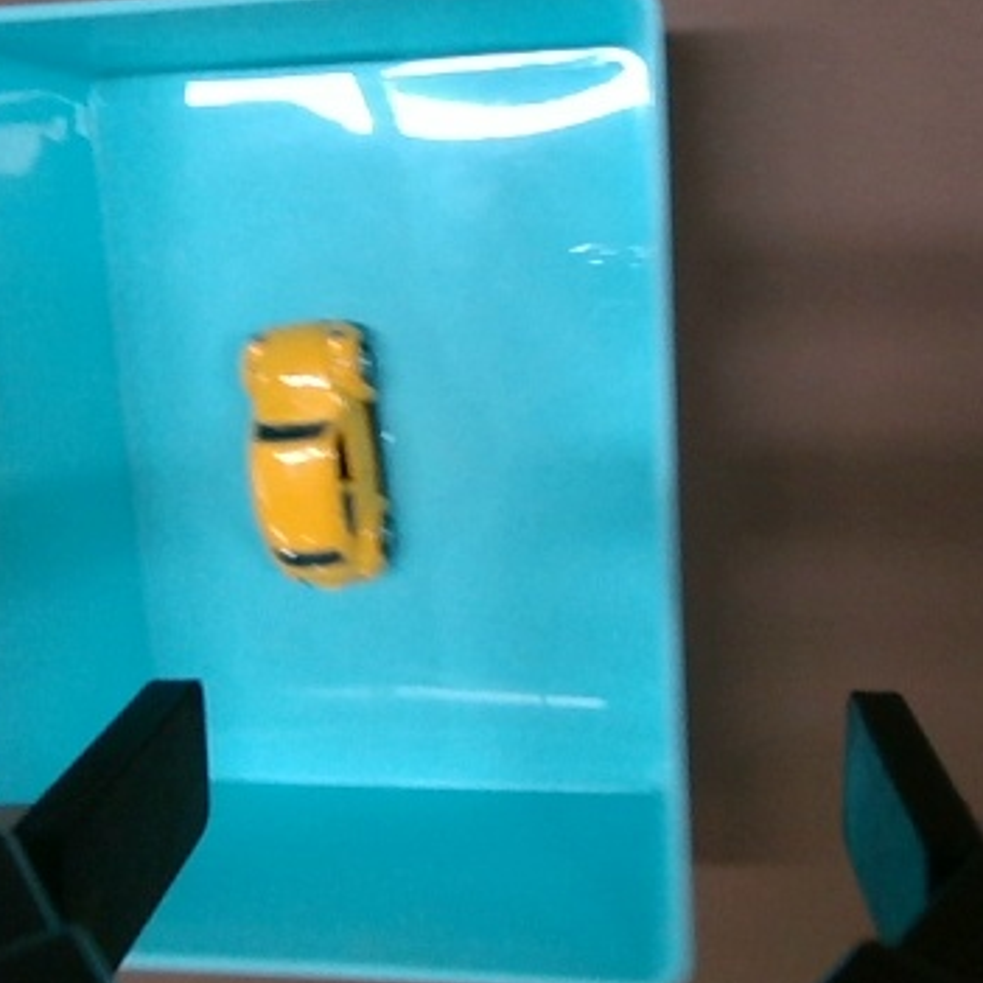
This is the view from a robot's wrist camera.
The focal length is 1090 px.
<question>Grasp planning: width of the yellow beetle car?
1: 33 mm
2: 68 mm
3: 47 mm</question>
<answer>3</answer>
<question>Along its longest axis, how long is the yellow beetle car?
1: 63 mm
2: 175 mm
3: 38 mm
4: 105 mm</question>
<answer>4</answer>
